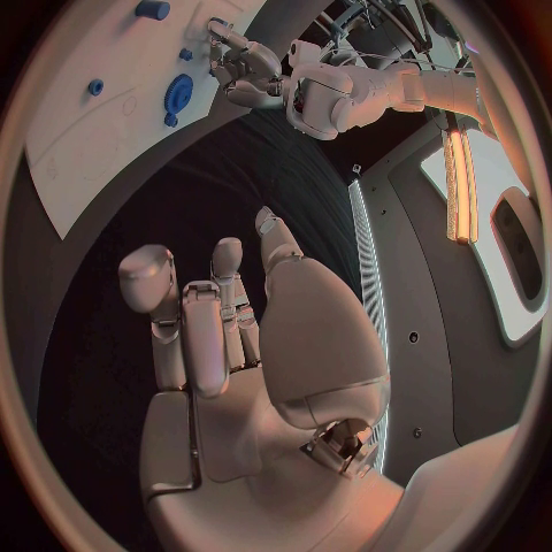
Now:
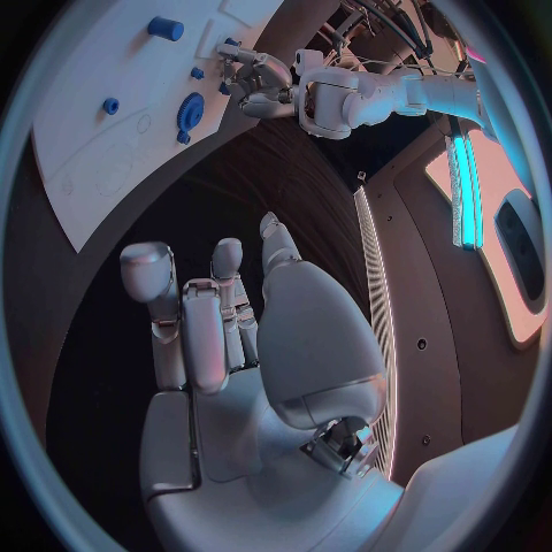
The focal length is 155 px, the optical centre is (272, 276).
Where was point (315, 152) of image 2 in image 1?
[310, 143]
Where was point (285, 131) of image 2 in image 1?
[279, 120]
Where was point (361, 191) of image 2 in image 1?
[356, 184]
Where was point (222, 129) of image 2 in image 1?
[213, 113]
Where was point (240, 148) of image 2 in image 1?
[233, 137]
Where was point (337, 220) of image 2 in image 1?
[331, 211]
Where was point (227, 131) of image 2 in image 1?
[218, 116]
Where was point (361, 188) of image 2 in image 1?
[356, 180]
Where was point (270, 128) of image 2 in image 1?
[264, 116]
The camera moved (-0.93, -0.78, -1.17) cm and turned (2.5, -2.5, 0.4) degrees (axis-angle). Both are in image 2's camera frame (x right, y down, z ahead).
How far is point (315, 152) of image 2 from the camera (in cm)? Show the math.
Match in image 1: (310, 143)
Lens distortion: too large to triangulate
Depth ≈ 209.3 cm
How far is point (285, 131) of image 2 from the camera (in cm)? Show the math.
Match in image 1: (279, 120)
Lens distortion: too large to triangulate
Depth ≈ 175.0 cm
